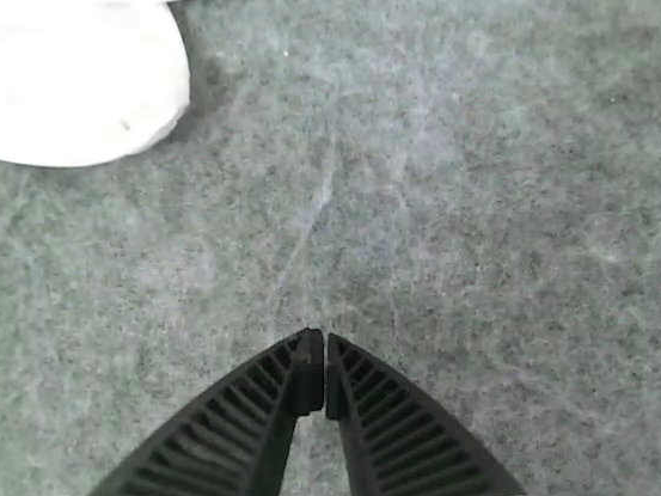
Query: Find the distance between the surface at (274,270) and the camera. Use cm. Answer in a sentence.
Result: Along the camera's viewing axis, the surface at (274,270) is 14.2 centimetres out.
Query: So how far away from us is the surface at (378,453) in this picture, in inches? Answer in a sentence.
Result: The camera is separated from the surface at (378,453) by 3.5 inches.
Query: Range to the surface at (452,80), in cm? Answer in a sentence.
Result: Looking through the camera, the surface at (452,80) is about 14.3 centimetres away.
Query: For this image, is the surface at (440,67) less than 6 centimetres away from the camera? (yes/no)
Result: No.
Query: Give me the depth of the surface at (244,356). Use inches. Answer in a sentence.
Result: The range from the camera to the surface at (244,356) is 5.6 inches.
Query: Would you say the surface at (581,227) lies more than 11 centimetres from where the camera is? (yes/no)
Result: Yes.
